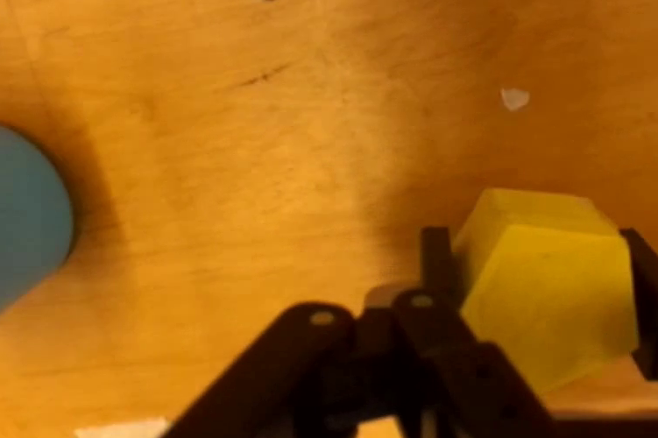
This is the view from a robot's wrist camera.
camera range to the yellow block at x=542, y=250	13.9 cm
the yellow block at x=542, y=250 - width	3.7 cm
